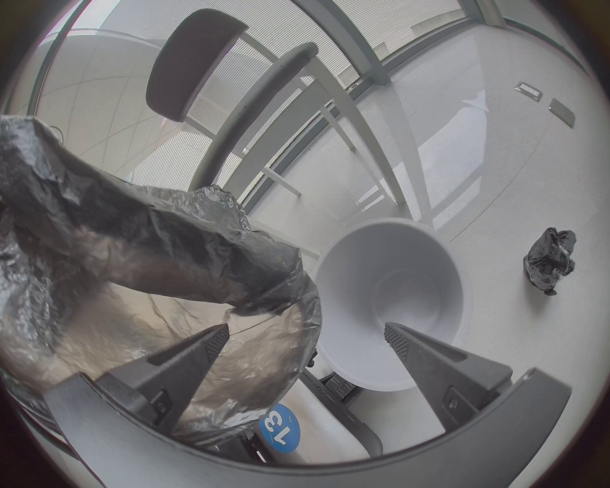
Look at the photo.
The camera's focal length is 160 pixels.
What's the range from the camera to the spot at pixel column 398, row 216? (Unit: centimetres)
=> 43.6 cm
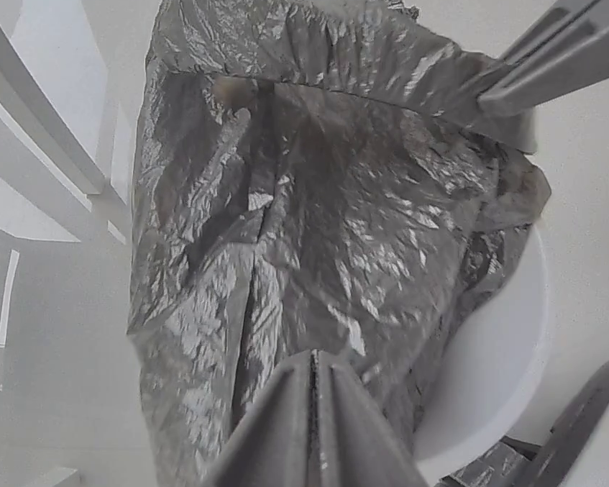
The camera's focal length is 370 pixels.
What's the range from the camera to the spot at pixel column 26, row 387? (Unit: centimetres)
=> 35.0 cm
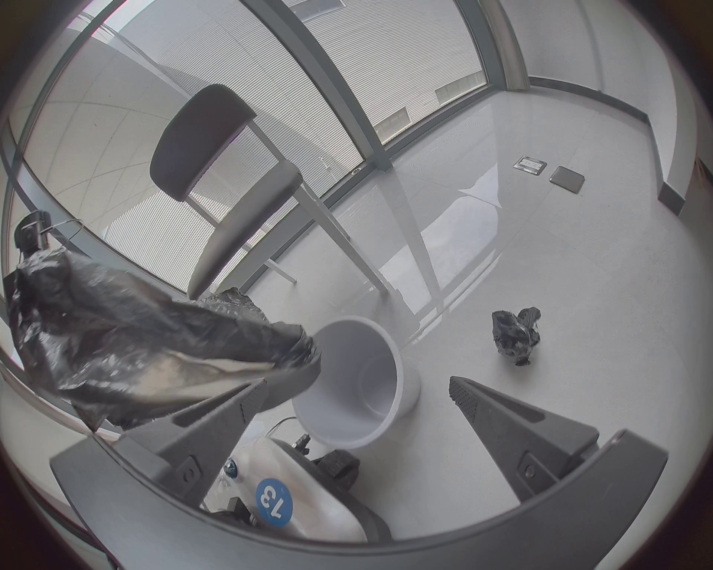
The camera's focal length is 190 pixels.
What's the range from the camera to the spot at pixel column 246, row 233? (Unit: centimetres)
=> 32.0 cm
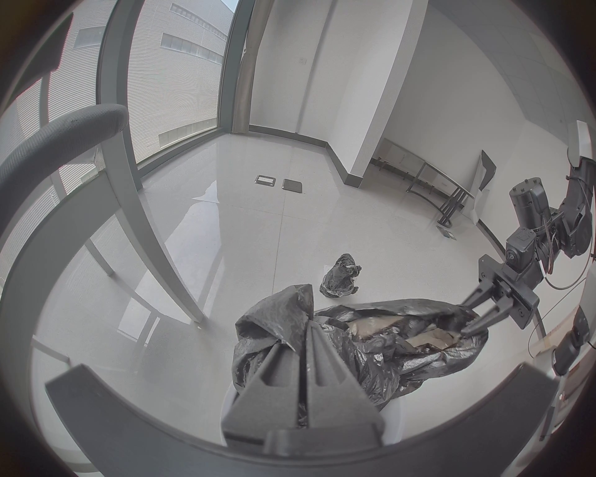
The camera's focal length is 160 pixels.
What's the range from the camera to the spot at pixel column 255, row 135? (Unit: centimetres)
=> 179.2 cm
